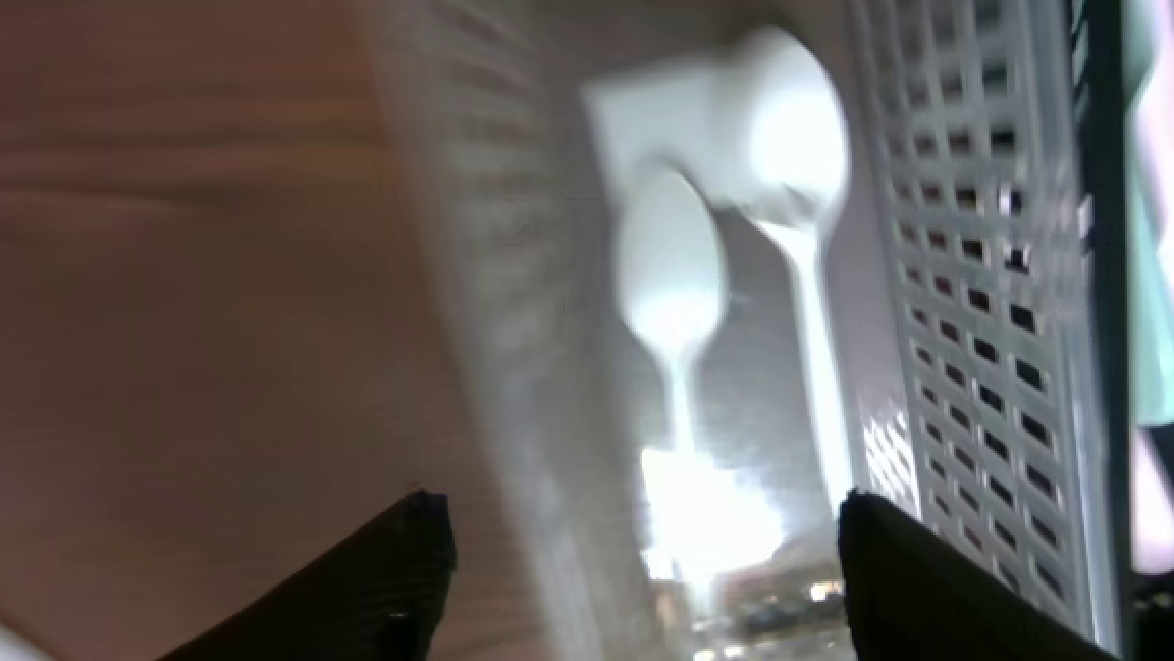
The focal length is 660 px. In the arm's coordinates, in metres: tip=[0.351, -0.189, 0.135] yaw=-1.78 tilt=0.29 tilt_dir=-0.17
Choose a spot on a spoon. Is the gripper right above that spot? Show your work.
Spoon: at (669, 270)
Spot straight below the gripper: (638, 326)
Error right in the image ≈ 0.011 m
Error up in the image ≈ 0.021 m
Image right, in the arm's axes = (cos(yaw), sin(yaw)) = (cos(-1.78), sin(-1.78)) = (-0.208, -0.978)
Image up, in the arm's axes = (-sin(yaw), cos(yaw)) = (0.978, -0.208)
Move = error right · image right + error up · image up = 0.011 · (-0.208, -0.978) + 0.021 · (0.978, -0.208) = (0.018, -0.015) m
Goal = tip + move = (0.351, -0.189) + (0.018, -0.015) = (0.369, -0.204) m
Distance to move = √(0.018² + (-0.015)²) = 0.023 m
Lined up (within 0.02 m)? 0.023 ≥ 0.02, so no
